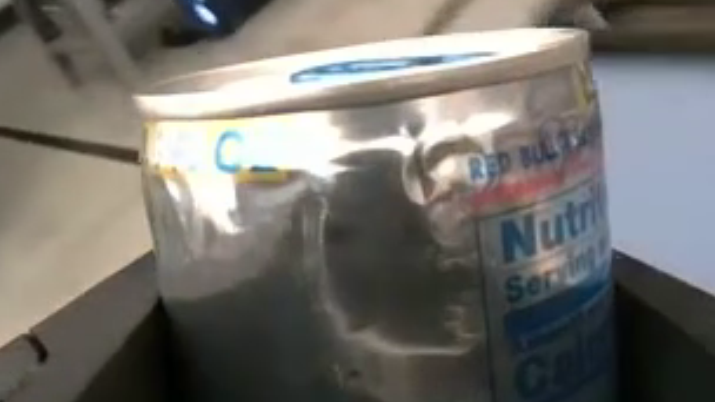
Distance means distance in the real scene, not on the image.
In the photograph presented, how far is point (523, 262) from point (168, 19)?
353.5cm

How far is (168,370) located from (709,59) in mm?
525

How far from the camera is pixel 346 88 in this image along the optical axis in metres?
0.072

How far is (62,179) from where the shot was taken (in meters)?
2.732

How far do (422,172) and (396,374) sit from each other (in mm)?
21

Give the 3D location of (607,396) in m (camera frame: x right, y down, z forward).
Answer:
(0.027, 0.021, 0.086)

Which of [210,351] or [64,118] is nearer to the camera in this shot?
[210,351]

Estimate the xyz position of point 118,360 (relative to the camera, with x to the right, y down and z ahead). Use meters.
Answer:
(-0.023, 0.015, 0.073)

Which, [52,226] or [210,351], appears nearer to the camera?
[210,351]

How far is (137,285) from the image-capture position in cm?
8.9

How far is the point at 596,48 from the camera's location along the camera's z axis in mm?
581

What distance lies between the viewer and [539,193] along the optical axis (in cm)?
7.8

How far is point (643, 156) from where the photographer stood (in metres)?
0.481

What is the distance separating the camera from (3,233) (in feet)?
8.414

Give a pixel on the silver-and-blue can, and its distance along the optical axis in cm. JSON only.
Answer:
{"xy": [379, 299], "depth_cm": 7.6}

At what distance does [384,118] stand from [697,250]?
14.81 inches

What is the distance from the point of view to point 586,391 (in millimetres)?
84

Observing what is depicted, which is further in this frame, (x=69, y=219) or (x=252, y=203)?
(x=69, y=219)
